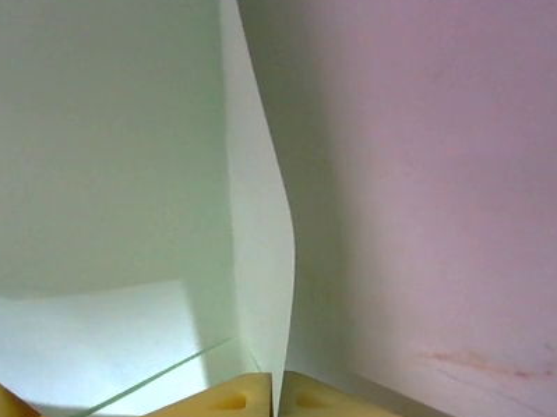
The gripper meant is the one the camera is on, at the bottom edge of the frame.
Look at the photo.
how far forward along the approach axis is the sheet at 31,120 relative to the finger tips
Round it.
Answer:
2 cm
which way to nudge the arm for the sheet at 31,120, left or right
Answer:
left
